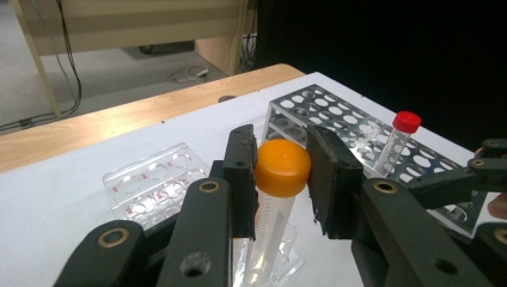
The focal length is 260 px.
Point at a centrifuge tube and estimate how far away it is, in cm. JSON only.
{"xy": [407, 120], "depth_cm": 22.9}
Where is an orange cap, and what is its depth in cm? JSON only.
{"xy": [283, 164], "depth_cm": 9.6}
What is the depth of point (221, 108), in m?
0.44
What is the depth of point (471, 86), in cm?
82.9
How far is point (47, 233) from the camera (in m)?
0.24
